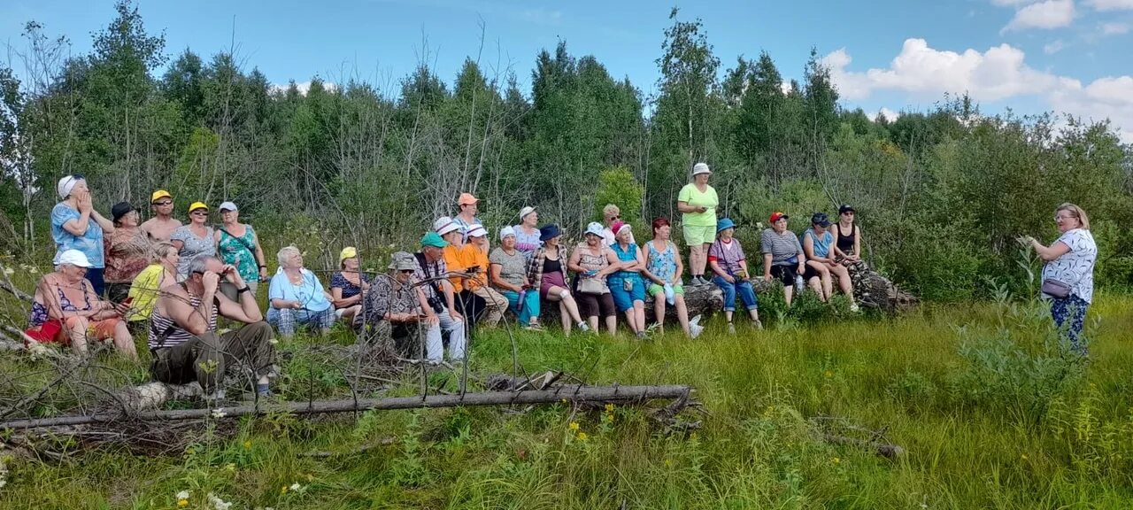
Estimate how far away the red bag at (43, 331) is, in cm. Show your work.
Endpoints: (27, 335), (61, 322)
Actual span ≈ 27.9 cm
Apparent span = √((61 − 27)² + (335 − 322)²) = 36 px
Focal length ≈ 660 px
Depth = focal length × actual span ÷ apparent span = 660 × 27.9 ÷ 36 = 511.5 cm
